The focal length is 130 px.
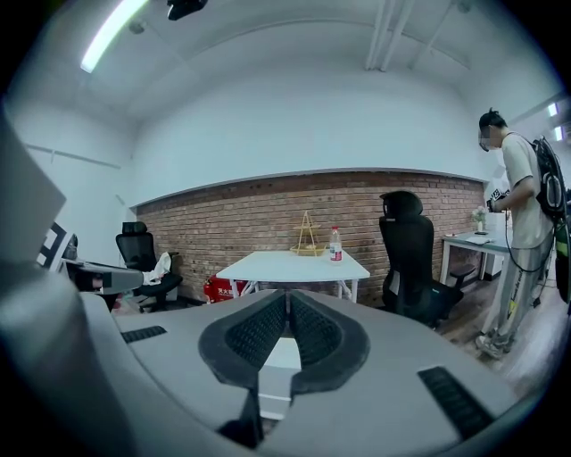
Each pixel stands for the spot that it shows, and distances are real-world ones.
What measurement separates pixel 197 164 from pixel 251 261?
1.156 meters

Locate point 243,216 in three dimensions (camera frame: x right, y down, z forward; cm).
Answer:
(-41.9, -7.2, 127.9)

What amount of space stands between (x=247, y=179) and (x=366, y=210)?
109.9cm

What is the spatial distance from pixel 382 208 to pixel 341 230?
44.2 centimetres

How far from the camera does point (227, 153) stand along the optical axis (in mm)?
1155

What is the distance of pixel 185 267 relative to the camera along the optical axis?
1415mm

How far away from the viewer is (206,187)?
1.254 m

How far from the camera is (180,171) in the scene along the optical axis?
125.5 cm

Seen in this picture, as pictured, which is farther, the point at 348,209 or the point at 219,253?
the point at 219,253

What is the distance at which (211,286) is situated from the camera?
1186 millimetres

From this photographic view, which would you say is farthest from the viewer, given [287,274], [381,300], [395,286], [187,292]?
[187,292]

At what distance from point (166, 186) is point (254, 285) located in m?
1.560

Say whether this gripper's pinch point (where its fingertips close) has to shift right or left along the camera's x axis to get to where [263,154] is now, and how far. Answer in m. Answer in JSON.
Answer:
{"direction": "left", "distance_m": 0.190}

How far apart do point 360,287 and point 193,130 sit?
2.481 m

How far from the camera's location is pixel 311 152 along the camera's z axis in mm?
1041

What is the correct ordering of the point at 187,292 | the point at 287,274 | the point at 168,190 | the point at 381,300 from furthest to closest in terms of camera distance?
1. the point at 187,292
2. the point at 168,190
3. the point at 381,300
4. the point at 287,274

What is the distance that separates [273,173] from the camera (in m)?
1.095

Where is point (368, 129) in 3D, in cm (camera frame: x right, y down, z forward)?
(72.9, -83.9, 95.7)

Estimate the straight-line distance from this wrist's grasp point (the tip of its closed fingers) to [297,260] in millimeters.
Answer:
813

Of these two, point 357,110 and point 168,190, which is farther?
point 168,190

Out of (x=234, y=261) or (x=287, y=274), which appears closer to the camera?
(x=287, y=274)

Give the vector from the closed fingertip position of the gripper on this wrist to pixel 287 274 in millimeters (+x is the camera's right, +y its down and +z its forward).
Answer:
(14, 200, 547)

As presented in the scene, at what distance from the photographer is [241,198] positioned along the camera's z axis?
4.202 ft

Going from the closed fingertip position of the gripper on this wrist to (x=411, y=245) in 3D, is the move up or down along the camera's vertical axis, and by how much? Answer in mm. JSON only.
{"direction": "down", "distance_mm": 70}

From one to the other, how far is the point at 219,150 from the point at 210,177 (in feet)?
0.929

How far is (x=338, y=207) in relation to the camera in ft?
3.747

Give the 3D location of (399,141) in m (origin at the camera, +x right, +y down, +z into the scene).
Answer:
(1.039, -0.759, 0.914)
